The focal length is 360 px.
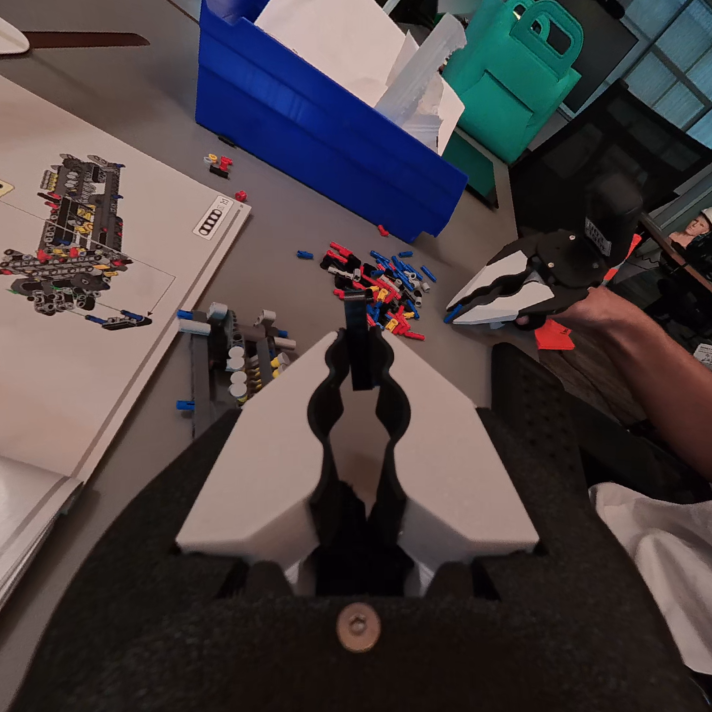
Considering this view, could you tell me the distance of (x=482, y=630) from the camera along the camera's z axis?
0.047 m

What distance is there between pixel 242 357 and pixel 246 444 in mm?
113

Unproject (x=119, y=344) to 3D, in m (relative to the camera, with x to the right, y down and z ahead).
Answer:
(-0.128, -0.006, 0.199)

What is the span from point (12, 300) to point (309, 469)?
0.662ft

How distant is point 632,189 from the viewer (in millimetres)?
302

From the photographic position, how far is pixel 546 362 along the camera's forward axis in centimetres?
212.7

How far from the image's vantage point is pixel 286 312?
0.283 metres

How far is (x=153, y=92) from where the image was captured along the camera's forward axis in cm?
37.7

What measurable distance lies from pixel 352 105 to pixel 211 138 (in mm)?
146

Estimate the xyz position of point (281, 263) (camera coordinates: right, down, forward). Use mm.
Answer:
(-64, -78, 316)

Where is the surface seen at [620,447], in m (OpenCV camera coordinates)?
(0.347, 0.121, 0.460)

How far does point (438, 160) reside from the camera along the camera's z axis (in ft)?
1.246

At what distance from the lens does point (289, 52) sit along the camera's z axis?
0.327 meters

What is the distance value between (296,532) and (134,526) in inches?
1.18

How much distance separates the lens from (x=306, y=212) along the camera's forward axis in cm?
38.6

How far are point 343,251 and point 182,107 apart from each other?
223 mm

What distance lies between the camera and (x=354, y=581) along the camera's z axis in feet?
0.582
